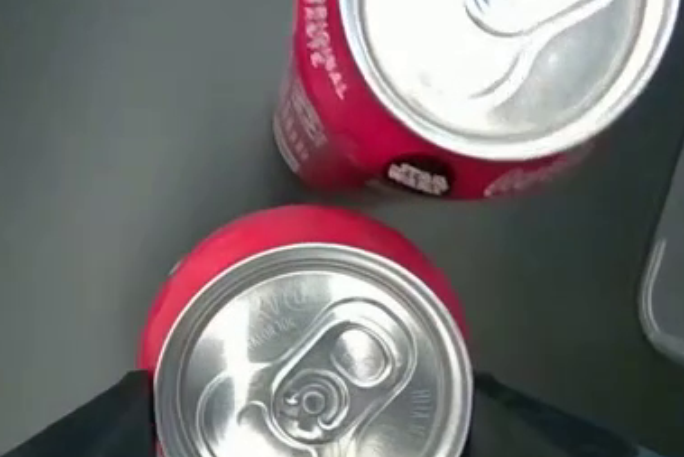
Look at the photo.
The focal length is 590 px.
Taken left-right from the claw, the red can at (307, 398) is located 0.4 cm to the left.
